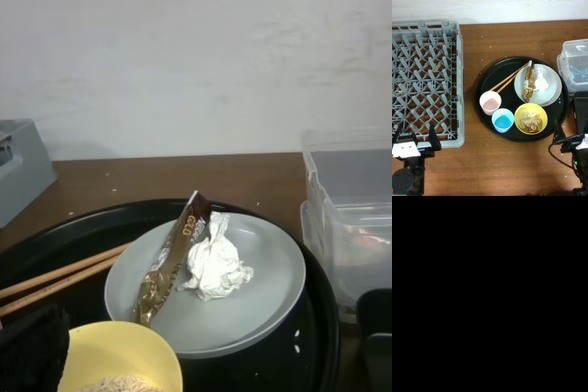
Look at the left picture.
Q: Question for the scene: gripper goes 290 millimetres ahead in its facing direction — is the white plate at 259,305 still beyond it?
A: Nope
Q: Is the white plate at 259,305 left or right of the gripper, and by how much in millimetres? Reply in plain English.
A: It's 22 millimetres to the right.
